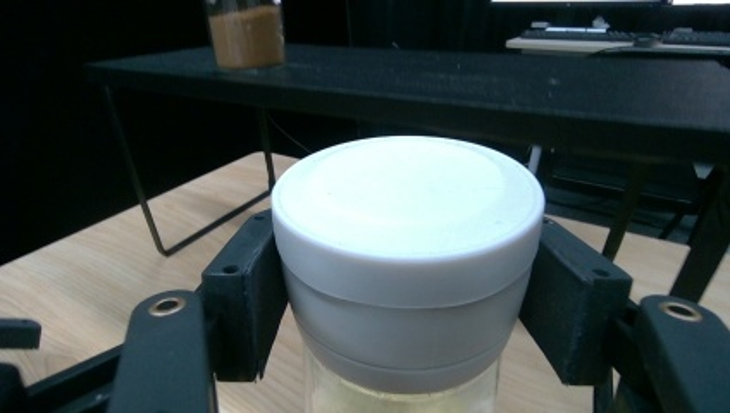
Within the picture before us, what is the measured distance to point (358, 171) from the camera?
8.5 cm

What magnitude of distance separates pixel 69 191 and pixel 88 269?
0.859 m

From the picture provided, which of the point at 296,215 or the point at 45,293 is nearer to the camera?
the point at 296,215

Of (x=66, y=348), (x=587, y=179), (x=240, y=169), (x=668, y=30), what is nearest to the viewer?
(x=66, y=348)

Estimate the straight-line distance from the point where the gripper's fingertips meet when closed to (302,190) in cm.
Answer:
4.1

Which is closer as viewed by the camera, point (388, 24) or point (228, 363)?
point (228, 363)

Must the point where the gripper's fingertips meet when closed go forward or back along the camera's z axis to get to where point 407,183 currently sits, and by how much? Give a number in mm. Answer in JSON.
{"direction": "back", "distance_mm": 33}

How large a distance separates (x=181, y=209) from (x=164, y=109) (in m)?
0.818

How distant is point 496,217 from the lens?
68 millimetres

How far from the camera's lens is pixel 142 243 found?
0.477 meters

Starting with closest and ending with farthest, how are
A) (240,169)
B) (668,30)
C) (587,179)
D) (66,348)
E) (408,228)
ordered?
1. (408,228)
2. (66,348)
3. (240,169)
4. (587,179)
5. (668,30)

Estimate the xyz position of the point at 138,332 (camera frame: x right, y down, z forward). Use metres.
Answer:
(-0.036, 0.020, 0.059)

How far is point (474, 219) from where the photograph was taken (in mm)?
68

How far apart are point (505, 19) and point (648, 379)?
2276mm

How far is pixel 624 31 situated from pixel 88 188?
2.172 meters

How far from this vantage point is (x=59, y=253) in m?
0.455

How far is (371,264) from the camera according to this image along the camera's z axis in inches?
2.41

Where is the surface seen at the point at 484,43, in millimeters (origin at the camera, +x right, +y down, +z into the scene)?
(668, -906, 2078)

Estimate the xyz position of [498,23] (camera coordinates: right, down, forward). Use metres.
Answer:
(0.717, -0.983, 1.997)

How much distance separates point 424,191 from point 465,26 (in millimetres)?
2302

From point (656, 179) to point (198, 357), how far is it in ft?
4.706

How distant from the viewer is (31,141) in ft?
3.243

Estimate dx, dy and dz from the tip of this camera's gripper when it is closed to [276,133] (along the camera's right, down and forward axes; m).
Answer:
(-0.405, -0.334, 1.566)

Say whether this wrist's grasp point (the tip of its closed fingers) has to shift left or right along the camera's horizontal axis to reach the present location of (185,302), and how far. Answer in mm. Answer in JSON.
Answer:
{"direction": "left", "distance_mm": 41}

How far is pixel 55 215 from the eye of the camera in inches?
42.18

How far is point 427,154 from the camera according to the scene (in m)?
0.092

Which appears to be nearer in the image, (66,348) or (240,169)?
(66,348)
